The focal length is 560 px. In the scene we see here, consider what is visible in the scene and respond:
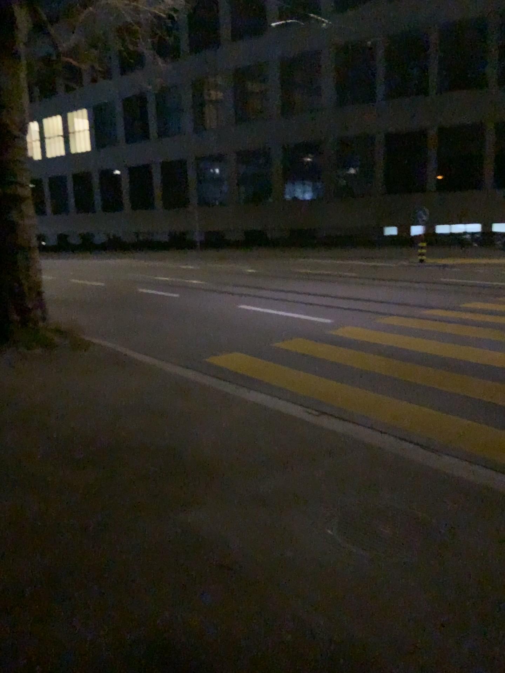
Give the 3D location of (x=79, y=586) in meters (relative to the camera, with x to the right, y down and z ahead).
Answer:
(-0.78, 1.17, 2.56)

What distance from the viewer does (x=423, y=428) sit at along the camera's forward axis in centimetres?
458

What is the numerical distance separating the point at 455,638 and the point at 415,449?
210 centimetres

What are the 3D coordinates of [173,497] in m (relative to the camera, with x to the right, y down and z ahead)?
(-0.47, 1.02, 3.43)

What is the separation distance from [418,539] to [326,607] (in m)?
0.78

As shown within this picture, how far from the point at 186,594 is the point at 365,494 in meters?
1.39

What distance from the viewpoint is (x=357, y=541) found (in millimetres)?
2887

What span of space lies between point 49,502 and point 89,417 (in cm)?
160

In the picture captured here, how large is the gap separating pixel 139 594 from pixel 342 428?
257 cm

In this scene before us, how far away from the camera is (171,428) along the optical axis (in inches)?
186

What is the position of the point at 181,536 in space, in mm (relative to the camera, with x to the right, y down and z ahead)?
(-366, 1085, 2953)

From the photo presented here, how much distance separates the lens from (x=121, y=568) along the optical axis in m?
2.69

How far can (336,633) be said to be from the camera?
86.6 inches

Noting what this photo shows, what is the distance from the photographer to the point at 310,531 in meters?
2.99

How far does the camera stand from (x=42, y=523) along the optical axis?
312 centimetres

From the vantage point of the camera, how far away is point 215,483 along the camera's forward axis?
3.61 meters

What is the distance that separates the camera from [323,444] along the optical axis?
4.34 meters
